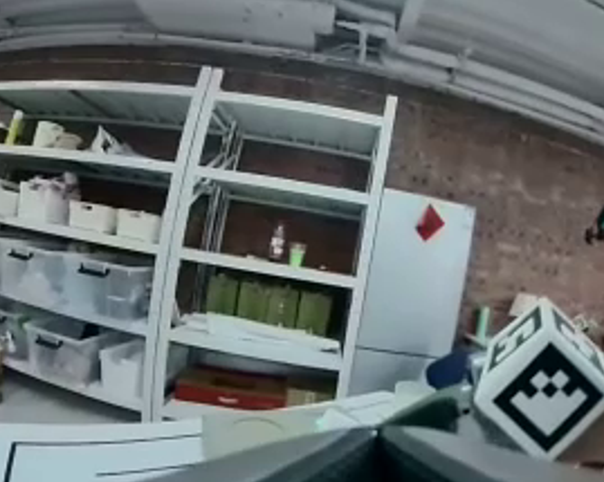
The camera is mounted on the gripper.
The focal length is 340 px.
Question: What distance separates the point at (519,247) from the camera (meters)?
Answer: 2.202 meters

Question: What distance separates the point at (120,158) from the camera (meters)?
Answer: 1.765 meters

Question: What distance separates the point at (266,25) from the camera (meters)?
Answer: 2.123 meters

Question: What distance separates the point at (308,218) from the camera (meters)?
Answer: 2.274 meters

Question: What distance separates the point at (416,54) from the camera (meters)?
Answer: 1.927 meters

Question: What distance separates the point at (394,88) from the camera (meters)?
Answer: 2.333 meters

